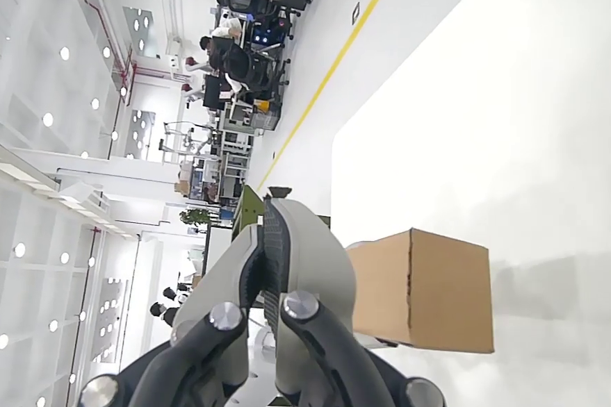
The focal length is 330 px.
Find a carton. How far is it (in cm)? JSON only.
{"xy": [432, 294], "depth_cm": 23.0}
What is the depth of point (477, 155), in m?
0.35
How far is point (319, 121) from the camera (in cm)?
257.0
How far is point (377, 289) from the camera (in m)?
0.26
